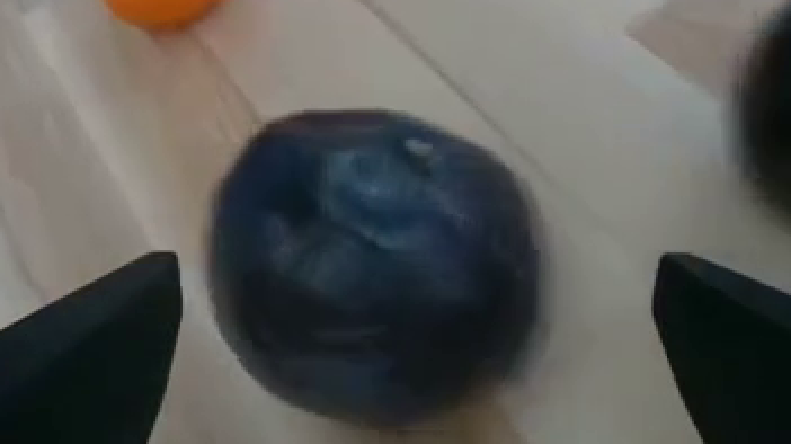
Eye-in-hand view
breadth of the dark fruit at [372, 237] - 57 millimetres
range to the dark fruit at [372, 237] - 118 millimetres
